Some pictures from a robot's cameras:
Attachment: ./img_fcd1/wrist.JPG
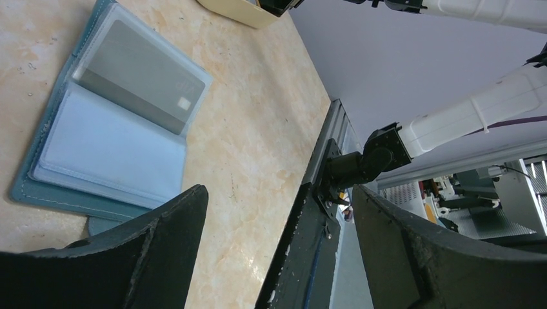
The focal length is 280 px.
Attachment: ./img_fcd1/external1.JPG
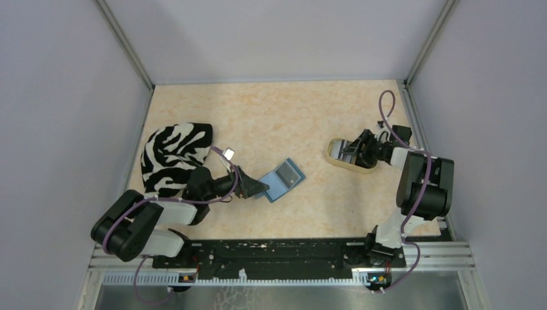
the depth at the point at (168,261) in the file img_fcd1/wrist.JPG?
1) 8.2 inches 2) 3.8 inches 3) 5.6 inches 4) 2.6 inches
2
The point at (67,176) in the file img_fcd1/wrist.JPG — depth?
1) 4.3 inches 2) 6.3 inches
2
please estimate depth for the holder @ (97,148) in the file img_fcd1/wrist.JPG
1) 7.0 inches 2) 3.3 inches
1
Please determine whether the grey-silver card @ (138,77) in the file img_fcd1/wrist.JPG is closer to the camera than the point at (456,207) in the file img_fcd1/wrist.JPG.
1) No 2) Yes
2
